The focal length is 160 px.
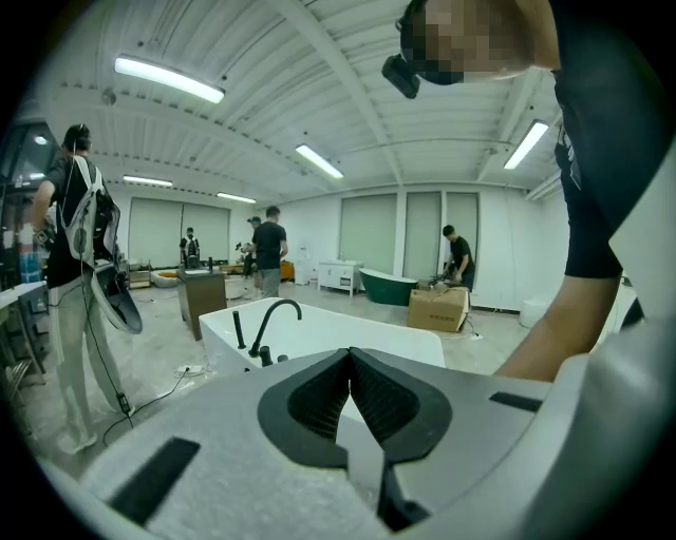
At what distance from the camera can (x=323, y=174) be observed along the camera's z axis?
11.395 ft

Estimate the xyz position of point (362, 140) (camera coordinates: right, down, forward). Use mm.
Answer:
(329, -2098, 2168)

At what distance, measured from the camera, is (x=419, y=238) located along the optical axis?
3.451 meters

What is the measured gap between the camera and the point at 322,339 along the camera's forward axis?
1.247m

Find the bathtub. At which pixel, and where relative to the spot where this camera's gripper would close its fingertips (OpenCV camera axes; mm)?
(316,334), offset (-227, 496, 1159)

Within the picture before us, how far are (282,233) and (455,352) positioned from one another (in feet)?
8.198

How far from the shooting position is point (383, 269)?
3.887 m

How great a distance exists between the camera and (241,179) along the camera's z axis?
3.498m

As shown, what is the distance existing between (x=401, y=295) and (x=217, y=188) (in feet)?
19.269

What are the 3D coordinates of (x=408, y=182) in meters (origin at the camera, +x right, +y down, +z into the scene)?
(1.469, -1.943, 3.170)

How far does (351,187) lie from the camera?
3.773 metres

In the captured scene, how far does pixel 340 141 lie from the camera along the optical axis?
2230mm

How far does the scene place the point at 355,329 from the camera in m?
1.099

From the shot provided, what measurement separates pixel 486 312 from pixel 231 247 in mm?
7848

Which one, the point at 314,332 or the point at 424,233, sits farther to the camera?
the point at 424,233

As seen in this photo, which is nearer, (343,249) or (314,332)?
(314,332)

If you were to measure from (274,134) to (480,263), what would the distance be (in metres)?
4.572

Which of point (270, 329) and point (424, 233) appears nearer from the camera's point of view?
point (270, 329)
